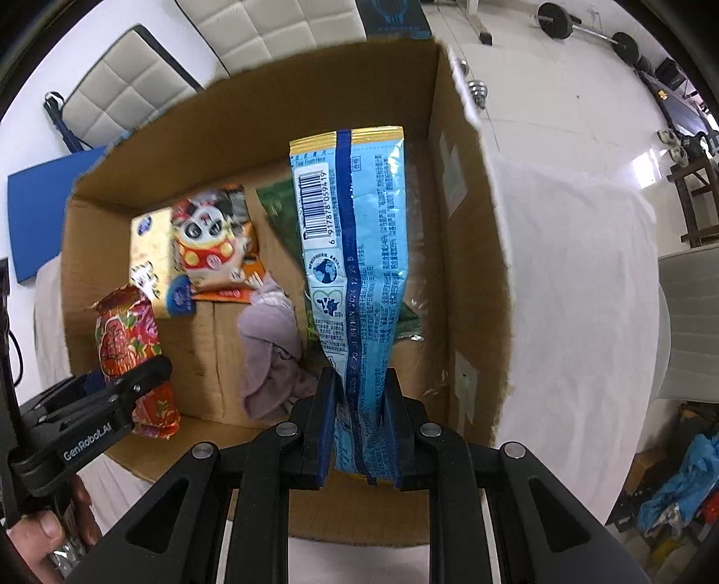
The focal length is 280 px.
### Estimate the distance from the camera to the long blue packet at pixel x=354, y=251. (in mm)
90

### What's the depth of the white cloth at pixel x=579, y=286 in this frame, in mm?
173

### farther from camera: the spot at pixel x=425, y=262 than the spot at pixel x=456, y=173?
yep

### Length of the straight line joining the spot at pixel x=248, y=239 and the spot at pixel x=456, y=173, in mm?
141

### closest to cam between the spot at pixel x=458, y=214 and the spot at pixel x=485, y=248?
spot at pixel x=485, y=248

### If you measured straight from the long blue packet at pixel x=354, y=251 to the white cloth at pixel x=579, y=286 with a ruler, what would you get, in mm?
200

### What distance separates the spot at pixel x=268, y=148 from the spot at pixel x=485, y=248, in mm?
172

